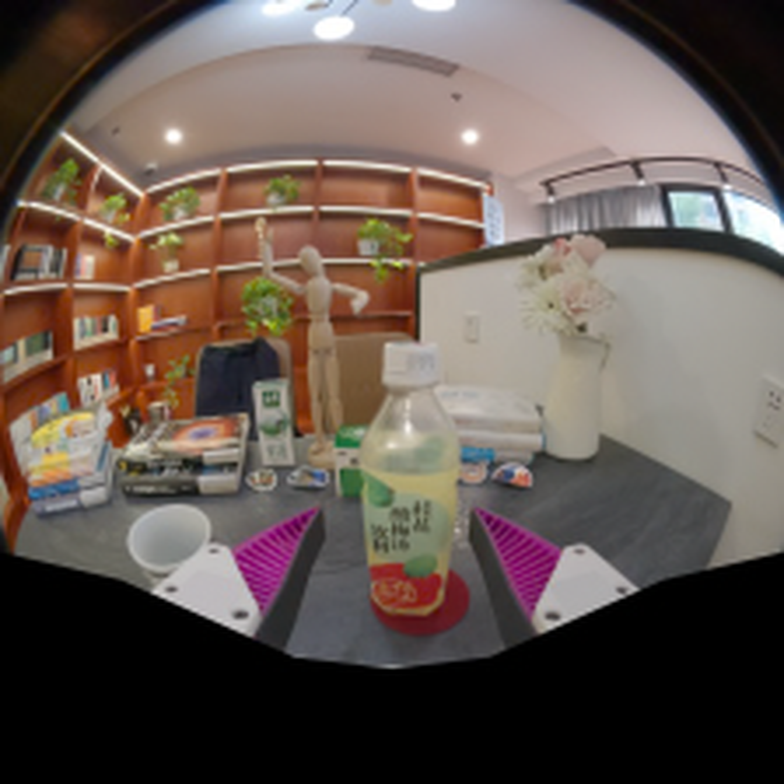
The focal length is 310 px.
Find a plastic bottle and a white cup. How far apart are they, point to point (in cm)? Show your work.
Plastic bottle: at (411, 456), depth ~ 15.3 cm
White cup: at (162, 540), depth ~ 17.1 cm
Difference in the image plane ~ 22.0 cm
Depth difference = 17.1 - 15.3 = 1.8 cm
Distance = sqrt(difference in the image plane**2 + depth difference**2) = sqrt(22.0**2 + 1.8**2) = 22.1 cm
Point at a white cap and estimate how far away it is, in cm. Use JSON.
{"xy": [411, 362], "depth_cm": 15.7}
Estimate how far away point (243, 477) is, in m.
0.408
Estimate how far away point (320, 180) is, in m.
1.906
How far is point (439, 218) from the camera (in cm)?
223.9
